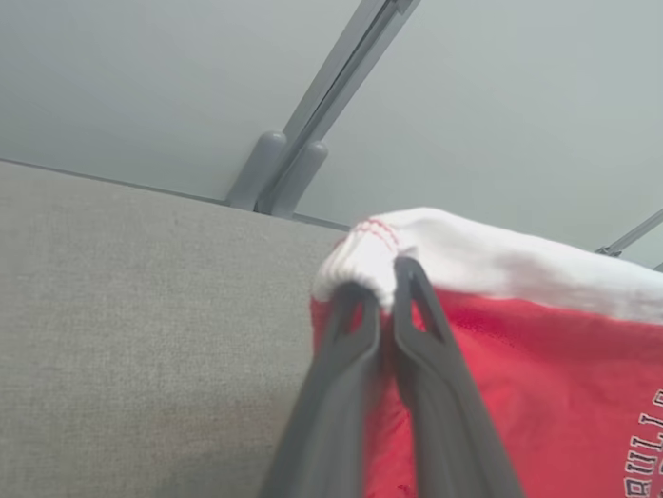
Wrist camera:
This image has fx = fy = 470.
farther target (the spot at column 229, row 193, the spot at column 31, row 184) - the spot at column 229, row 193
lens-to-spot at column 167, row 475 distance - 227 millimetres
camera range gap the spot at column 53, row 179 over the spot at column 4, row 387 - 84 millimetres
